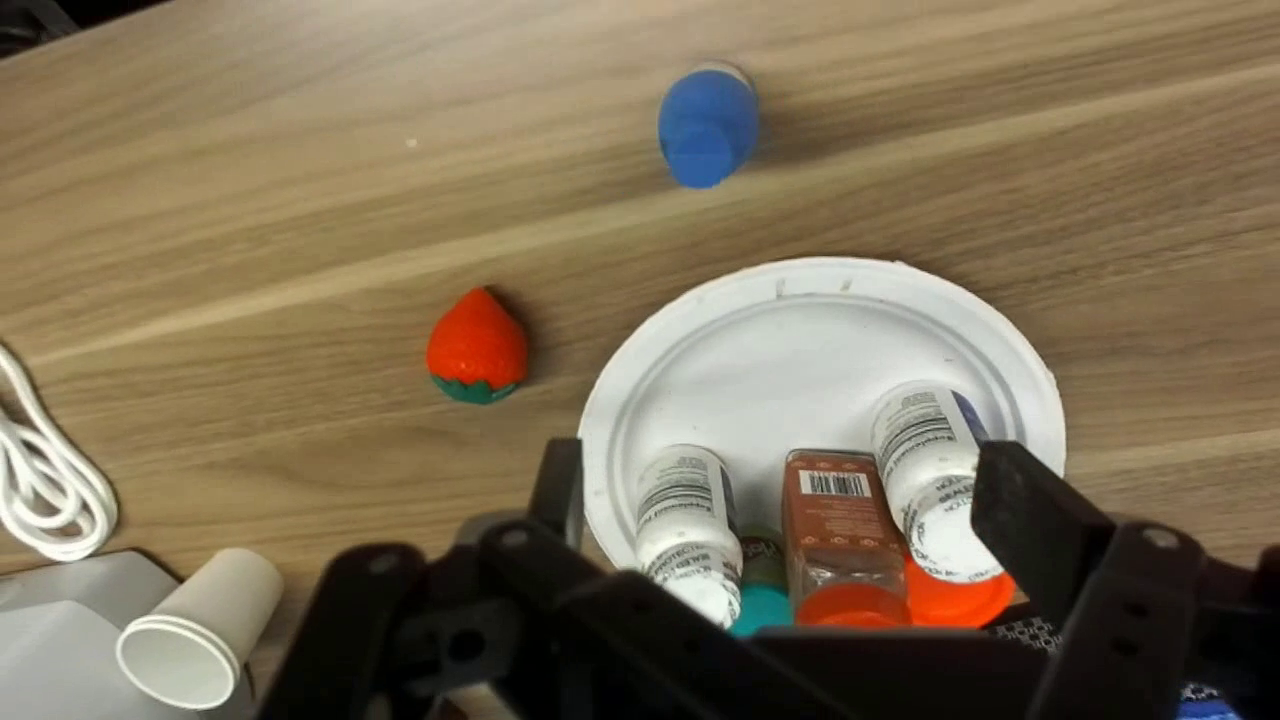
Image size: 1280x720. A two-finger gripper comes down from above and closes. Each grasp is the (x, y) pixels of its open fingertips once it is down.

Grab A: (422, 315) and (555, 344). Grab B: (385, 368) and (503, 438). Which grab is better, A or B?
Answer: A

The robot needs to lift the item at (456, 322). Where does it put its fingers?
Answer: [[426, 299], [545, 381]]

